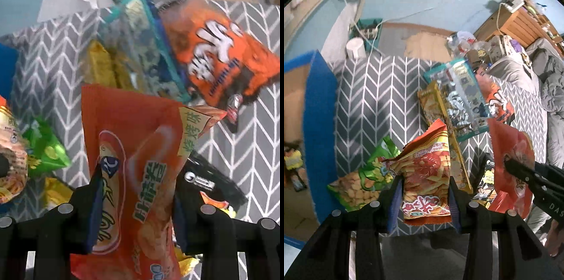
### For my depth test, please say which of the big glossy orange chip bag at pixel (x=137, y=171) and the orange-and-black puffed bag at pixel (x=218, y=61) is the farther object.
orange-and-black puffed bag

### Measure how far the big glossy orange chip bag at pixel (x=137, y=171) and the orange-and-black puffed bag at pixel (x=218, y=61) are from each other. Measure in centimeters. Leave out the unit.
13.5

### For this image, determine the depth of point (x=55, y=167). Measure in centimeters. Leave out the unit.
27.5

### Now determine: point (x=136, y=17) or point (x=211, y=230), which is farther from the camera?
point (x=136, y=17)

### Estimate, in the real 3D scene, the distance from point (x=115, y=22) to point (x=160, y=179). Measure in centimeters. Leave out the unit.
22.1

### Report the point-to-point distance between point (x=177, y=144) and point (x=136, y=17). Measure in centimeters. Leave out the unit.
17.8

